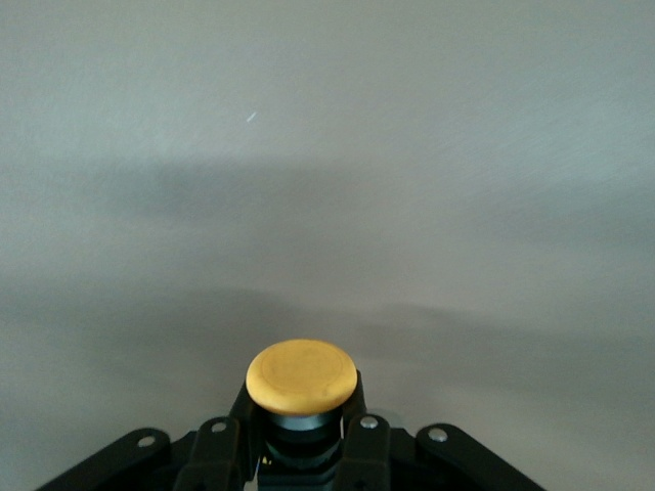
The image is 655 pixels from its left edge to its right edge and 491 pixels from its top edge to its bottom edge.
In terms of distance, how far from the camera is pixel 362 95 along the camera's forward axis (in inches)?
8.10

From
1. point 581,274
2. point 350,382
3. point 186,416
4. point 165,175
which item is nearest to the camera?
point 350,382

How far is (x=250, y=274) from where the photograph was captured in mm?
231

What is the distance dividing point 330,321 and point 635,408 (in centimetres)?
17.6

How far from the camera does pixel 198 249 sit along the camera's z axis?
9.15 inches

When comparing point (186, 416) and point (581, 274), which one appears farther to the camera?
point (186, 416)

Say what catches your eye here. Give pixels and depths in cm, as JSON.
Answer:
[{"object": "button", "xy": [303, 376], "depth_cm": 13.2}]

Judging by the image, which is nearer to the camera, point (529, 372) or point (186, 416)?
point (529, 372)

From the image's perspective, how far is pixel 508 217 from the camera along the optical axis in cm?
20.9

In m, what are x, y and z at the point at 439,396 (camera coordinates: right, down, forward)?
(0.065, 0.089, 0.234)

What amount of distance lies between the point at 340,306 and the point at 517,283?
0.322 feet

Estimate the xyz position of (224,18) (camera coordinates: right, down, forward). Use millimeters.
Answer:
(-56, -121, 208)

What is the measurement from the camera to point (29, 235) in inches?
9.90

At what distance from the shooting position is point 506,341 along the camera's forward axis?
222 mm

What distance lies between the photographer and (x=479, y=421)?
0.23 metres

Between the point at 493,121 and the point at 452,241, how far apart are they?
2.58 inches

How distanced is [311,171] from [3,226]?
206 mm

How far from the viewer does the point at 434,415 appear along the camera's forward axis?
237 millimetres
